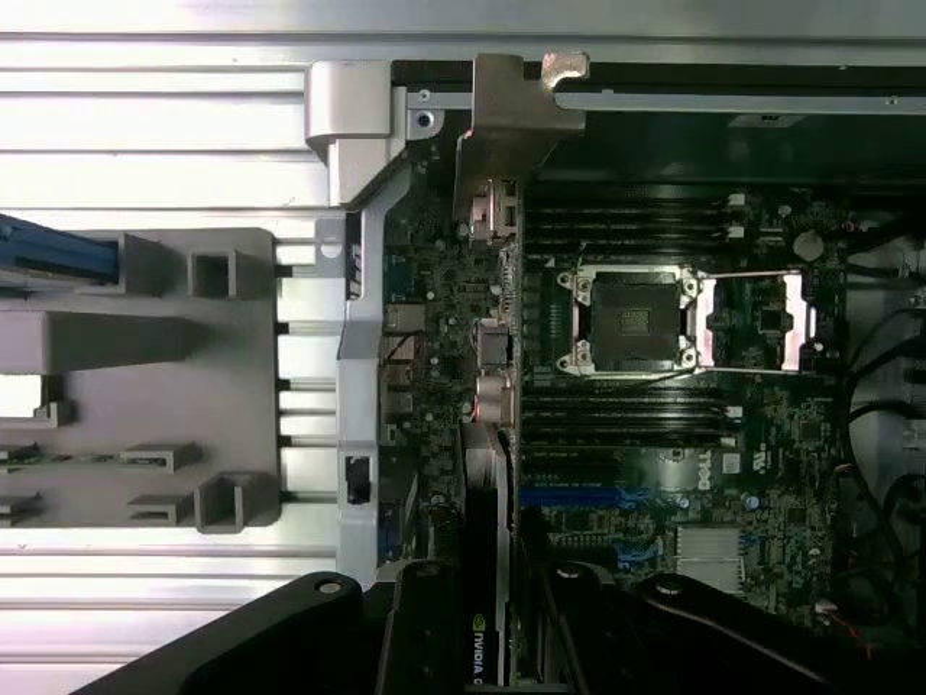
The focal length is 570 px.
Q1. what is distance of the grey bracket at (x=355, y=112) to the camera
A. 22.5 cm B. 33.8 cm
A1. A

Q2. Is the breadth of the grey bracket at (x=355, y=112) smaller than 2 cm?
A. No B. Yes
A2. A

